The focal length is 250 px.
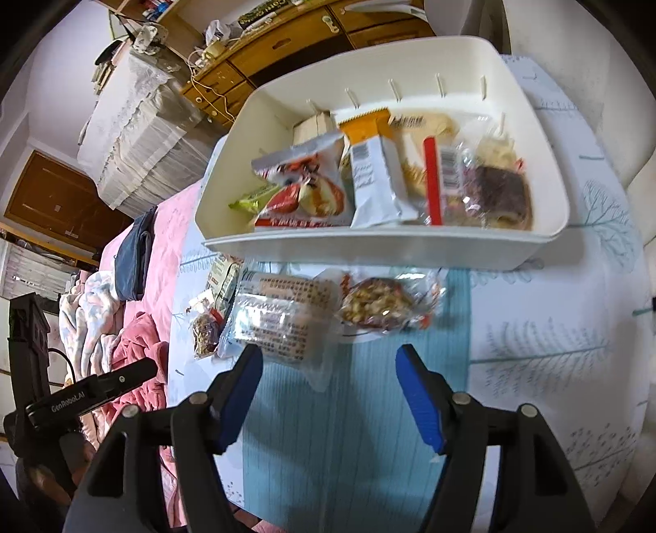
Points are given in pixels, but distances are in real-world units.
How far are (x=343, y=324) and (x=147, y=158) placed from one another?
1.654 meters

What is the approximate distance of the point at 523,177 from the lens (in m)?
0.133

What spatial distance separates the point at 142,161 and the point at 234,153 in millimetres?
1497

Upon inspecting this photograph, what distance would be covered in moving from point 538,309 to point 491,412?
0.133 m

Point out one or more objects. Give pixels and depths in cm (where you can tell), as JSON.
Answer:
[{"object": "white bin", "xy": [410, 250], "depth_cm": 15.4}, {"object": "clear cracker pack", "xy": [283, 320]}]

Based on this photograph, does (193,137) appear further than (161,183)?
No

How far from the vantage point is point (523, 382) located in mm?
138

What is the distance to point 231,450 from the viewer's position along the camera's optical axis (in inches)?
9.72

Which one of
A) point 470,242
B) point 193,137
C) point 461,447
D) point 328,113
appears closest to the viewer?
point 461,447

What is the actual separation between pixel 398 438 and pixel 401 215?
0.176m

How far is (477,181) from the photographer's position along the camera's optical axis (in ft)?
0.481

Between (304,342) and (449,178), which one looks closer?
(449,178)

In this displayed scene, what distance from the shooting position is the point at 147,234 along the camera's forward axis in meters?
0.778

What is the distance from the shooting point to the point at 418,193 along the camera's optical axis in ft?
0.575

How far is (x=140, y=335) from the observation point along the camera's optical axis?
1.982 feet

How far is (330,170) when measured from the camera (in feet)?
0.652

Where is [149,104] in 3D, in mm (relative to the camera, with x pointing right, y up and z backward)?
(-928, 922, -801)

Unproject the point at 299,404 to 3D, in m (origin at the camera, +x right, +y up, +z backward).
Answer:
(-0.028, -0.118, -0.222)
